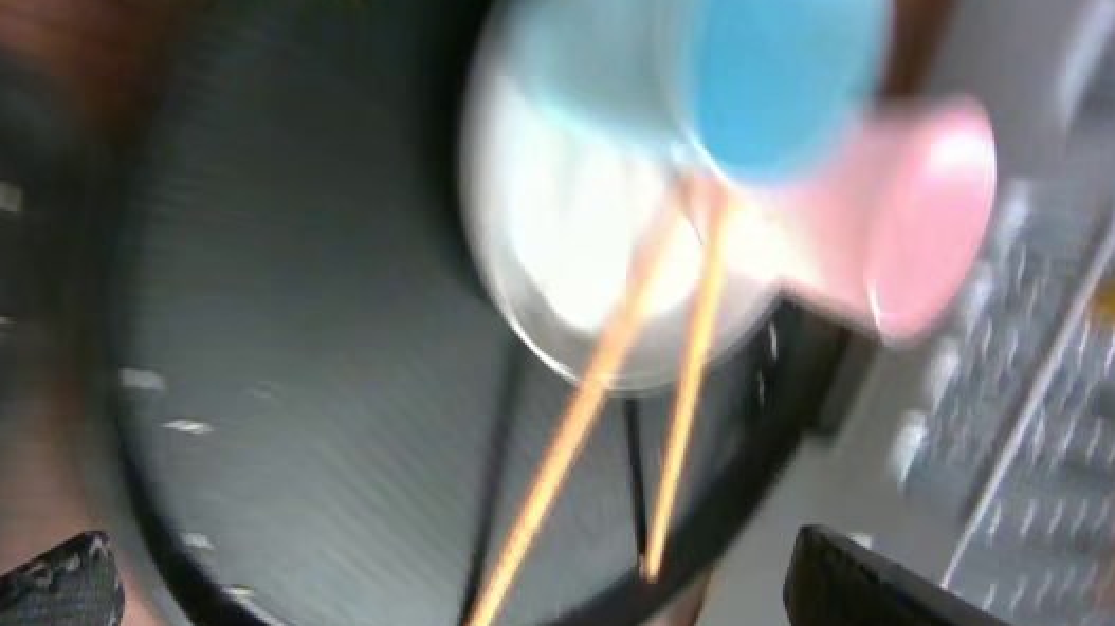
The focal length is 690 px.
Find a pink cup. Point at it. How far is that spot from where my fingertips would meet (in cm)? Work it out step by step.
Where the fingertips would meet: pixel (451, 567), depth ≈ 9.5 cm
Pink cup: pixel (864, 233), depth ≈ 22.2 cm
Ahead = object depth - fingertip depth = 22.2 - 9.5 = 12.7 cm
Right of the fingertips ≈ 13.3 cm
Down from the fingertips ≈ -6.3 cm
Straight-line distance = sqrt(ahead^2 + right^2 + down^2) = sqrt(12.7^2 + 13.3^2 + (-6.3)^2) = 19.4 cm
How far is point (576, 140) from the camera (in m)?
0.26
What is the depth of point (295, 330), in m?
0.23
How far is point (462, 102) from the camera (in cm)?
23.0
